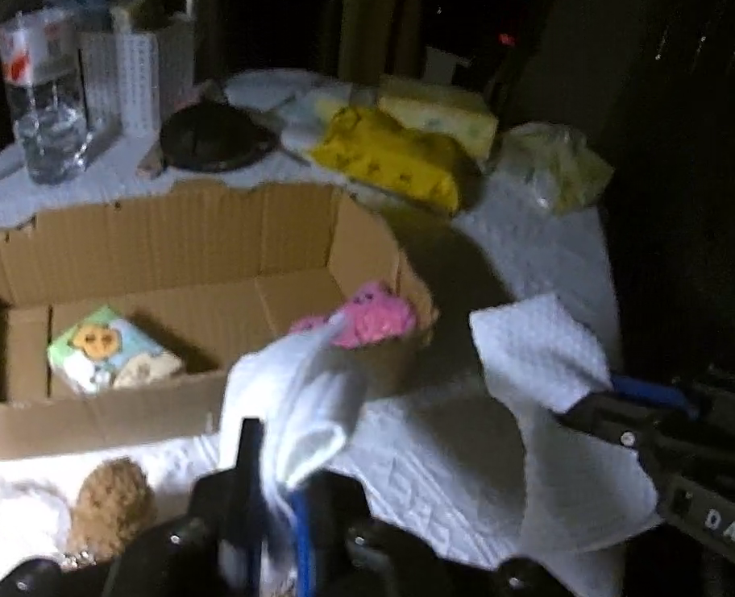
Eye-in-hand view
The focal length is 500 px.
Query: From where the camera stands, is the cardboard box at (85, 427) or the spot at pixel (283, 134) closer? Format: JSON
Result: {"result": "cardboard box at (85, 427)"}
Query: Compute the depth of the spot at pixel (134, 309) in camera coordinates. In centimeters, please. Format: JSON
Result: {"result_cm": 28.8}
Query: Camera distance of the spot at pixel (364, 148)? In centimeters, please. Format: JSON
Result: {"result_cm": 41.7}
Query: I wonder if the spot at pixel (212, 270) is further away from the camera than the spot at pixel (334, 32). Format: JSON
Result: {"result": false}
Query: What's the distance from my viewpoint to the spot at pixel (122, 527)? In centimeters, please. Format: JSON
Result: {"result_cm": 14.9}
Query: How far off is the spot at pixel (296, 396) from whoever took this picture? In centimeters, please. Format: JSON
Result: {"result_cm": 10.6}
